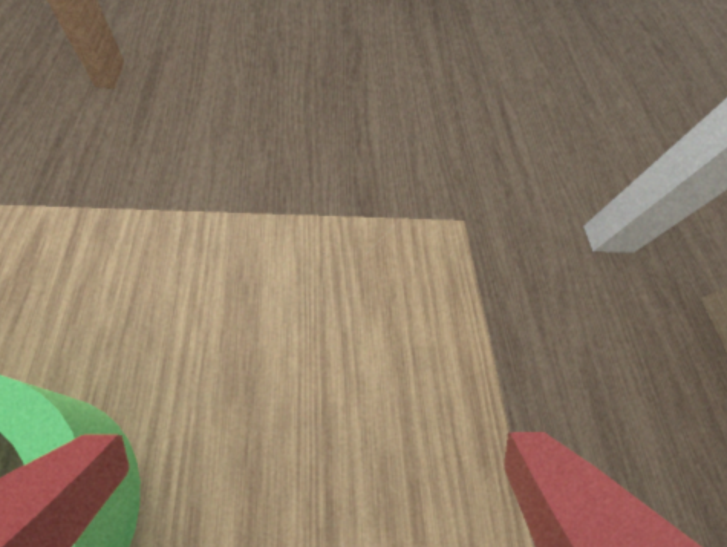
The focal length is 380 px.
**Question:** Which is closer to where the photo was taken from, the spot at pixel x=8, y=2 or the spot at pixel x=394, y=357?
**Answer:** spot at pixel x=394, y=357

**Question:** How far do you reckon the spot at pixel x=394, y=357 is from the spot at pixel x=121, y=66 (cm)?
**Answer:** 164

**Question:** Is the spot at pixel x=89, y=28 nearer to the camera than the spot at pixel x=383, y=5, or the other way round?
**Answer:** spot at pixel x=89, y=28

**Question:** Depth estimate for the spot at pixel x=609, y=275, please. Report lengths in cm.
**Answer:** 125

**Question:** Depth reading at the spot at pixel x=619, y=101 (cm)?
**Answer:** 172

**Question:** In this image, is the spot at pixel x=121, y=66 over 300 centimeters away from the camera? Reply YES or NO.
**Answer:** NO.

